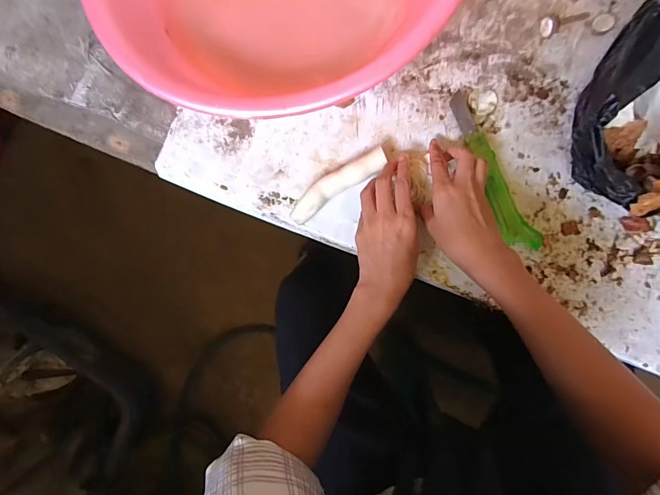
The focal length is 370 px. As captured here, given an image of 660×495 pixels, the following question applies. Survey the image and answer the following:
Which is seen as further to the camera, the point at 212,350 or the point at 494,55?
the point at 212,350

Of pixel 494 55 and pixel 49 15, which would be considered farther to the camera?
pixel 49 15

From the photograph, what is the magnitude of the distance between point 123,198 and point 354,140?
964 millimetres

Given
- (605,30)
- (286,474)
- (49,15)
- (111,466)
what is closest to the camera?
(286,474)

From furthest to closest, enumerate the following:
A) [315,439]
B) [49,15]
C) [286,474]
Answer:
[49,15], [315,439], [286,474]

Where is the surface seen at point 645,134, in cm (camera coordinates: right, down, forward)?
(31.1, -11.2, 38.1)

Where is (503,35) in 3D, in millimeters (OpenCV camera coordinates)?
(203, -248, 444)

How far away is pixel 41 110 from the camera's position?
0.50 meters

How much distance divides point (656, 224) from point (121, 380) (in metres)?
1.16

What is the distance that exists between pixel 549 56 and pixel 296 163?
1.037ft

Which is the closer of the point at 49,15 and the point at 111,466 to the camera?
the point at 49,15

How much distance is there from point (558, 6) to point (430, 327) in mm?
669

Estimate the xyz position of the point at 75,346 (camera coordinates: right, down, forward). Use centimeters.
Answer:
(-72.3, 28.1, 101.6)

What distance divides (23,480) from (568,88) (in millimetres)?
1356

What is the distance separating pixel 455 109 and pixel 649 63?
0.17 meters

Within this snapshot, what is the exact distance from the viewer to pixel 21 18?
509 millimetres

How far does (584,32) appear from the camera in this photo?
0.43 meters

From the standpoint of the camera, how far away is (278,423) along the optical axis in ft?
1.15

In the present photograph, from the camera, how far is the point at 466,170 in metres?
0.39

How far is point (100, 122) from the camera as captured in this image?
0.49 m

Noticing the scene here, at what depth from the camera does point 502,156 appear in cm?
43.6

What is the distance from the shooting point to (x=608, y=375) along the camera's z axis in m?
0.29

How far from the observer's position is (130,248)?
3.709ft
